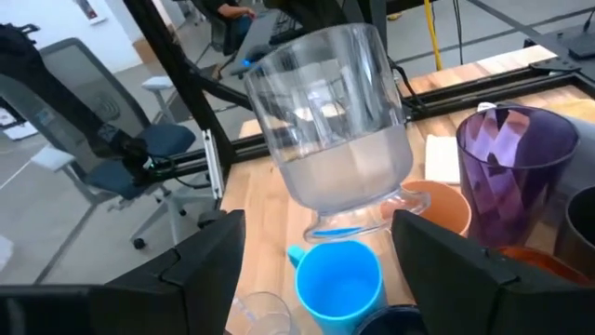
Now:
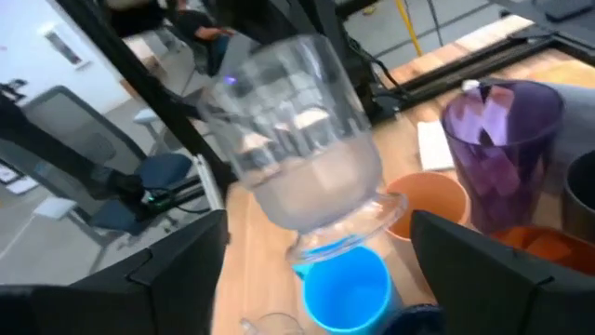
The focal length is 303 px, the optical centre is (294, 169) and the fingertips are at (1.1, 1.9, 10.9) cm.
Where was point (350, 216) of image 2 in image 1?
[371, 205]
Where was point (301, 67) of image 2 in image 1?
[349, 54]
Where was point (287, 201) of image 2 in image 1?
[320, 179]
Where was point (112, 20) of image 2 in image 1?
out of view
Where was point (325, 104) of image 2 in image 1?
[367, 93]
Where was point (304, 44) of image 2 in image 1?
[357, 31]
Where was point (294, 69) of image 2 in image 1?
[342, 55]
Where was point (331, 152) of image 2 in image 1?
[370, 138]
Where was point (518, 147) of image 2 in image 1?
[526, 172]
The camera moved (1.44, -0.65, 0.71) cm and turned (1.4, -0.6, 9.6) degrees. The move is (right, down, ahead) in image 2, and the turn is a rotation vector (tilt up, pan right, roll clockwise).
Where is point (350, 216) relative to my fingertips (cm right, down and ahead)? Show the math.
Same point in image 1: (371, 205)
Lens distortion: small
Without the rotation = (371, 205) rotated by (-1.4, 0.6, -9.6) degrees = (380, 199)
Parallax in x = 380 - 350 = 30 px
Pixels from centre = 380 - 294 = 86 px
Depth = (focal length * move right - pixels from centre * move ahead) / parallax = (303 * 1.44 - 86 * 0.71) / 30 = (436.32 - 61.06) / 30 = 375.26 / 30 = 12.5 cm
Right of the camera = (x - centre x) * depth / focal length = (350 - 294) * 12.5 / 303 = 2.3 cm
Down from the camera = (y - centre y) * depth / focal length = (216 - 169) * 12.5 / 303 = 1.9 cm
From the fingertips = (right, down, depth) - fingertips = (2.3, 1.9, 12.5) - (1.1, 1.9, 10.9) = (1.2, 0.0, 1.6) cm
Would closing now pinch that exact spot? maybe
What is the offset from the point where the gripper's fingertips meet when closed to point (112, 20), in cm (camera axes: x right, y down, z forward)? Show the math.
Same point in image 1: out of view, so can't triangulate
Depth: about 15.9 cm
Right of the camera: about -9.7 cm
Down from the camera: about -7.9 cm
From the fingertips = (right, down, depth) - fingertips = (-9.7, -7.9, 15.9) - (1.1, 1.9, 10.9) = (-10.8, -9.8, 5.0) cm
Would closing now pinch that exact spot? no
